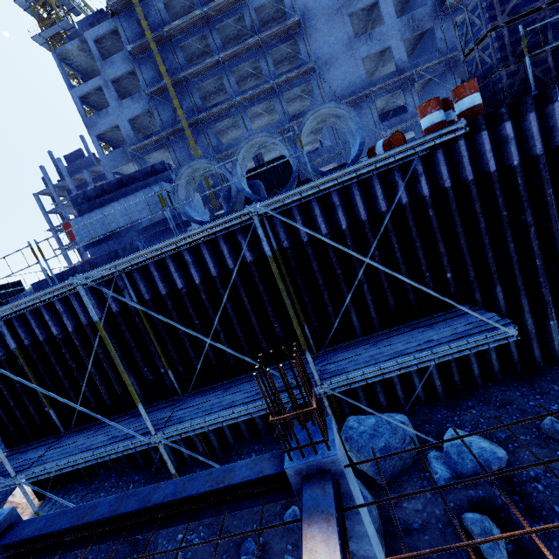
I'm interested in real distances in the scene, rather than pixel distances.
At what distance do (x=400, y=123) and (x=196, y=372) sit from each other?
99.6ft

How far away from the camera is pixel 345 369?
6234 mm

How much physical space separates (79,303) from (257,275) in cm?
504

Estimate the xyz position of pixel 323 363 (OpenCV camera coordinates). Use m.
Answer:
(1.08, 2.05, 6.81)

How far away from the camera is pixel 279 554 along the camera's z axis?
539 cm

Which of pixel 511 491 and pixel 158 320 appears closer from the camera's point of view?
pixel 511 491

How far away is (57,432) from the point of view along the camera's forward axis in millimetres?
8773

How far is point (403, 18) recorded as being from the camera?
25.9 metres

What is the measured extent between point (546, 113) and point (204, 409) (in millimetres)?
10274

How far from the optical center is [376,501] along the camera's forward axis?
8.59ft

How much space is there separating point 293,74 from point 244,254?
2689 cm

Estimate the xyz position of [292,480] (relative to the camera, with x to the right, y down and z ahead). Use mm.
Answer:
(139, 2213, 3072)

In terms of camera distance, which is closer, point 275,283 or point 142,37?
point 275,283

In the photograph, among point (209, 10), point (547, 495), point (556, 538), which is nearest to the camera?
point (556, 538)

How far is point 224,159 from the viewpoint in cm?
2920

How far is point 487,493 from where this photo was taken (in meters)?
4.99

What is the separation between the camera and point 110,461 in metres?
8.68

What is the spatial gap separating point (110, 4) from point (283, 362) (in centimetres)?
3707

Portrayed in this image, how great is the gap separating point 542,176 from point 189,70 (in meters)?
30.4

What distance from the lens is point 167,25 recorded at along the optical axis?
25844mm

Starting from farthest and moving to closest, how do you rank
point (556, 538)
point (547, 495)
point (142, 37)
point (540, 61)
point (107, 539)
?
1. point (142, 37)
2. point (540, 61)
3. point (547, 495)
4. point (556, 538)
5. point (107, 539)

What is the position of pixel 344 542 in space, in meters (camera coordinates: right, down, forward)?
(0.61, 2.47, 2.62)
